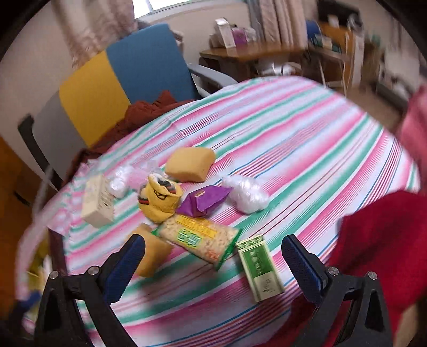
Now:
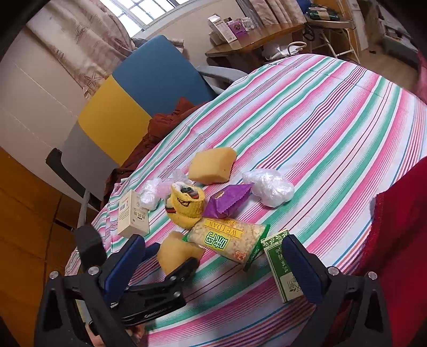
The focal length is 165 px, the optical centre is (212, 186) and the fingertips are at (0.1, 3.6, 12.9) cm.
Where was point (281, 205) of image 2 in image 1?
[254, 212]
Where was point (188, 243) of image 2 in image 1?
[157, 238]
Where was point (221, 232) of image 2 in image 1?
[195, 230]
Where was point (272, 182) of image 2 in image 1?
[251, 189]
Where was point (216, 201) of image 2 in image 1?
[196, 199]
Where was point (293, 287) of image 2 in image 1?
[267, 288]
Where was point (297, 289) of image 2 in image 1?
[271, 290]
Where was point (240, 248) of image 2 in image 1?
[213, 248]
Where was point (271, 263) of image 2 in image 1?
[246, 264]
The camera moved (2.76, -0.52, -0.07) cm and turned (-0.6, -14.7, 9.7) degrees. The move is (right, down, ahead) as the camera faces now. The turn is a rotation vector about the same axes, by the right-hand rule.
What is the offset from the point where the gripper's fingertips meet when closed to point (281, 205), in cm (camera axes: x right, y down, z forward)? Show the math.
In image 1: (254, 212)
Lens distortion: too large to triangulate
Depth by eye ≈ 19.5 cm
Right of the camera ≈ 8.6 cm
Down from the camera ≈ 2.4 cm
From the fingertips = (right, down, depth) - fingertips = (8.6, 2.4, 19.5) - (0.1, 3.6, 12.9) = (8.5, -1.2, 6.6) cm
Between the fingers? no
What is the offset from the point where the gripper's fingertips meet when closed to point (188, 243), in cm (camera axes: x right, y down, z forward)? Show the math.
In image 1: (157, 238)
Lens distortion: too large to triangulate
Depth by eye ≈ 21.3 cm
Right of the camera ≈ -3.3 cm
Down from the camera ≈ 7.8 cm
From the fingertips = (right, down, depth) - fingertips = (-3.3, 7.8, 21.3) - (0.1, 3.6, 12.9) = (-3.4, 4.2, 8.4) cm
Between the fingers? no
